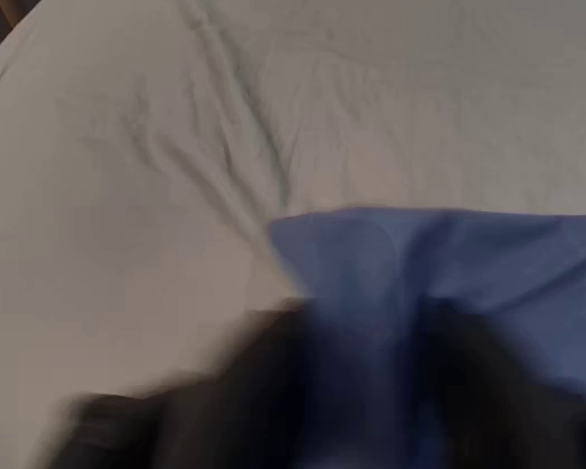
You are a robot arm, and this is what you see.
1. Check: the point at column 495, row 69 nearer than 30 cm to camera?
Yes.
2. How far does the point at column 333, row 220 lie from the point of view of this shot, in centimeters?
15.0
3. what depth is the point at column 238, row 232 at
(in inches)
6.2
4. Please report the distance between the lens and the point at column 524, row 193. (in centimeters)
13.1
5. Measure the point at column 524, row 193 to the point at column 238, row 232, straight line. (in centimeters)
14.7
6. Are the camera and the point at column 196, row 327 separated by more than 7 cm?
Yes.
